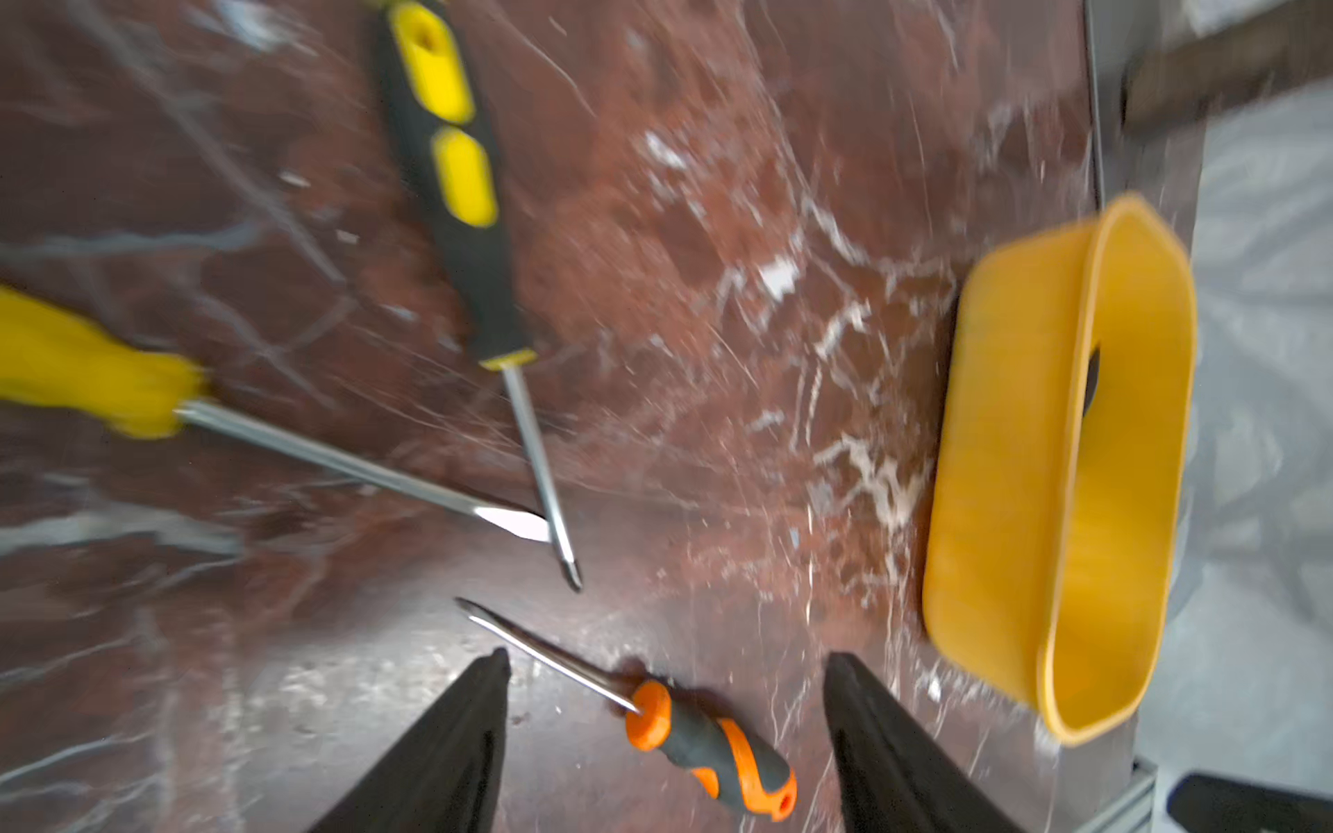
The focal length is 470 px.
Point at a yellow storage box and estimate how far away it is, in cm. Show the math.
Pixel: (1057, 484)
Edge pixels: (1031, 703), (1089, 221)
Span in pixels = √((1089 - 1031)² + (703 - 221)²) = 485 px
Physical span ≈ 20.4 cm
Distance = focal length × physical span / span in pixels = 470 × 20.4 / 485 = 19.8 cm
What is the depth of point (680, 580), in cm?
18.0
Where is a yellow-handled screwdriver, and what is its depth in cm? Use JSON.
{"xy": [150, 394], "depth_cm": 9.4}
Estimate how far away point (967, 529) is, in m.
0.236
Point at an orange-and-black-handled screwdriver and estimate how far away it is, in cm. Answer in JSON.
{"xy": [738, 768], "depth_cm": 16.9}
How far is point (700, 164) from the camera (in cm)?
17.4
